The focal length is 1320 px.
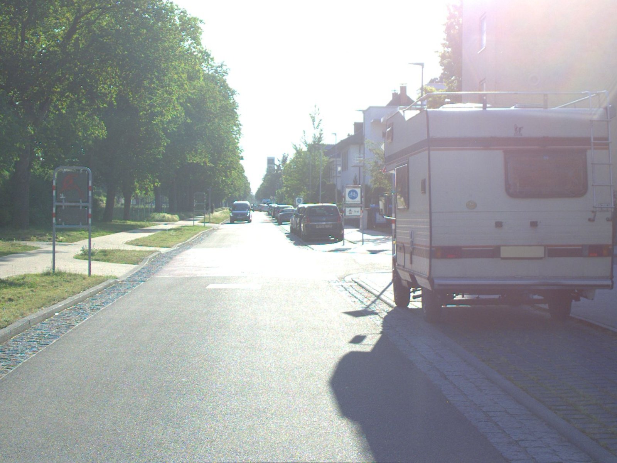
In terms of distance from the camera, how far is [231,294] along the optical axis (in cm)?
2240

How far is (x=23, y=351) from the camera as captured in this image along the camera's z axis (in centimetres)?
1367

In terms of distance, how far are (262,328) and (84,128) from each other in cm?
3939

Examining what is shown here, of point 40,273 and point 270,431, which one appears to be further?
point 40,273

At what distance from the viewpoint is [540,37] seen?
172ft

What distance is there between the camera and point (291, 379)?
11.5 meters

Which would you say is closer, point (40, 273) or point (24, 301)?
point (24, 301)

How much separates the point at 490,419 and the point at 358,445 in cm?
160

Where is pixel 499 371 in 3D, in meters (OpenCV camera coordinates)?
(1.79, 1.30, 12.39)

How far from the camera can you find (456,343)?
48.1ft

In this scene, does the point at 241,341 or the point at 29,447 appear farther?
the point at 241,341

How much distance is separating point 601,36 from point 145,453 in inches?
1840

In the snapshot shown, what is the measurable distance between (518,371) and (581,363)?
785mm

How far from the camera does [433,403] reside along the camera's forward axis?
10.5 meters

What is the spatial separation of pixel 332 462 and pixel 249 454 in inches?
21.0

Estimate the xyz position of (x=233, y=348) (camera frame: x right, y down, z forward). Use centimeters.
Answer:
(-78, 121, 1373)

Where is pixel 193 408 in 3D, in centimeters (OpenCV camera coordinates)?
(-86, 131, 983)

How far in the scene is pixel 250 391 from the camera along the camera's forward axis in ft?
35.1

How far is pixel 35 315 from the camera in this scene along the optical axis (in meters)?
17.2

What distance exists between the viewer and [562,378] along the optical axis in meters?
11.7

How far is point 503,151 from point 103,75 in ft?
108

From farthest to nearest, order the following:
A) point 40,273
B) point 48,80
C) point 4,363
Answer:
point 48,80 > point 40,273 > point 4,363

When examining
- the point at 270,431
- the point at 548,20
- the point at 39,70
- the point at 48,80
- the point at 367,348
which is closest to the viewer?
the point at 270,431
